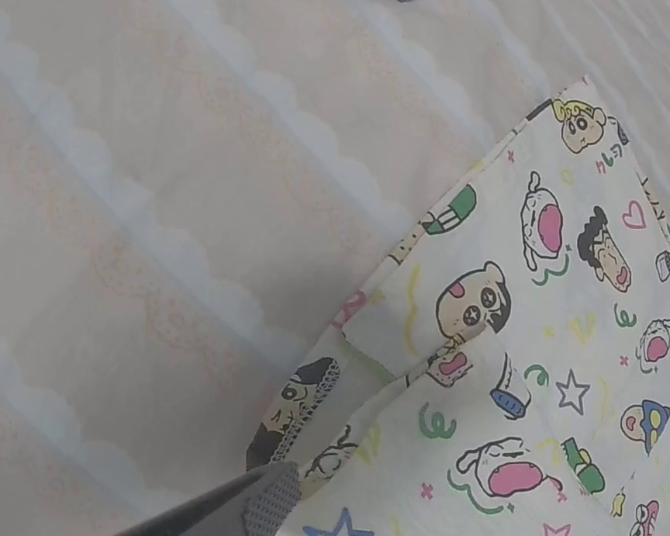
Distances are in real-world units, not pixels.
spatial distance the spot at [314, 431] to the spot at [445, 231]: 110 millimetres
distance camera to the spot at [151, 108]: 169 millimetres
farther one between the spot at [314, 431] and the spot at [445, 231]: The spot at [445, 231]
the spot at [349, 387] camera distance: 173 millimetres
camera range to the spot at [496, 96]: 219 millimetres
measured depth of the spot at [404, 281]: 182 millimetres
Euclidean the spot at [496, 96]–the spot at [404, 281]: 133 millimetres
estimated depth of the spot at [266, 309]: 171 millimetres
